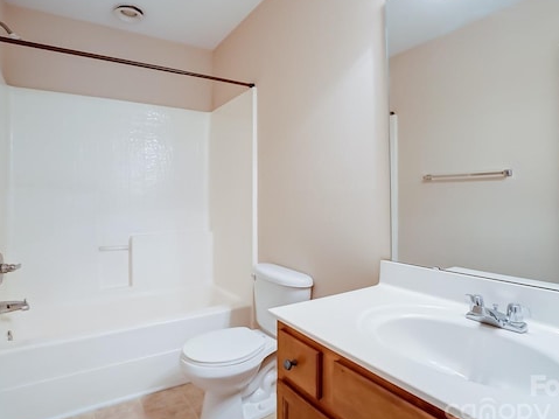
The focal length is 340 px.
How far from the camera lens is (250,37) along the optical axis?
240 centimetres

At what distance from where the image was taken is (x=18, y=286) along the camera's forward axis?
7.62 ft

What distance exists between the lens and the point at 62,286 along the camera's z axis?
2.47 meters

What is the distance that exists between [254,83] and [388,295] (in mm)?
1688

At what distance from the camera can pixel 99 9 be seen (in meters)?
2.37

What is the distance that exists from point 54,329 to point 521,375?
270 centimetres

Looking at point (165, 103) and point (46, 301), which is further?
point (165, 103)

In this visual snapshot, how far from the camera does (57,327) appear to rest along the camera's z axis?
240 centimetres

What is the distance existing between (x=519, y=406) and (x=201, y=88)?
3087 mm

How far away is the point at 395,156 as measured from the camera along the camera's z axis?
1.39 meters

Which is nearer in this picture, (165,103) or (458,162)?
(458,162)

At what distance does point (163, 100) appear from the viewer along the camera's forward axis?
9.49 ft

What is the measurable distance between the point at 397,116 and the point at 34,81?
101 inches

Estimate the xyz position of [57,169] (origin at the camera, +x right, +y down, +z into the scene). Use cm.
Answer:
(-163, -30, 245)

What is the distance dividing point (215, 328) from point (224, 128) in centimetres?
154

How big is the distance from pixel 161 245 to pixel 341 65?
6.68ft

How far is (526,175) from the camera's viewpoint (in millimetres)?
1034

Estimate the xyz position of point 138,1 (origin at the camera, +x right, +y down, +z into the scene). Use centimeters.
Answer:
(-98, -144, 226)

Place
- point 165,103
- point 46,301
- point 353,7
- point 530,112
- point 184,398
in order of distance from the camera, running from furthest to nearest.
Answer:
1. point 165,103
2. point 46,301
3. point 184,398
4. point 353,7
5. point 530,112

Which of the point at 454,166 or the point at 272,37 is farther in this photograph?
the point at 272,37

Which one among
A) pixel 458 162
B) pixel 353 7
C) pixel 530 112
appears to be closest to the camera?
pixel 530 112

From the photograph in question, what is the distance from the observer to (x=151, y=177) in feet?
9.23

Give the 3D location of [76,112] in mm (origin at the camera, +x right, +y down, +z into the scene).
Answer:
(-1529, -733, 2488)
